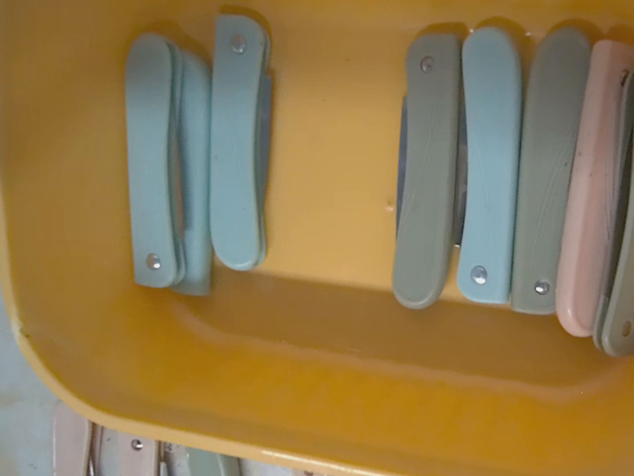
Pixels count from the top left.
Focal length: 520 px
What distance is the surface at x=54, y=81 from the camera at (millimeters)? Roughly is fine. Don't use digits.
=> two hundred twenty-eight millimetres
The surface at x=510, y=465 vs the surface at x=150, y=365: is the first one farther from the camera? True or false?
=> false
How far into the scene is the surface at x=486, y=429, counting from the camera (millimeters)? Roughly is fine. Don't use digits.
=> one hundred eighty-three millimetres
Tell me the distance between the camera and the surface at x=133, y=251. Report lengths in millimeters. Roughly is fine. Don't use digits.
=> two hundred fifty-seven millimetres
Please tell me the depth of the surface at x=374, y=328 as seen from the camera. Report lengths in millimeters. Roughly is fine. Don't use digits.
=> two hundred thirty millimetres
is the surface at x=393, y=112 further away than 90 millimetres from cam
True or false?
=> true
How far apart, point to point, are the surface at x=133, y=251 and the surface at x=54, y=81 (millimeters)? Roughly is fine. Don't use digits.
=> sixty-seven millimetres
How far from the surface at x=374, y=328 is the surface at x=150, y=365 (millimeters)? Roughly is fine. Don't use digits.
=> eighty-seven millimetres
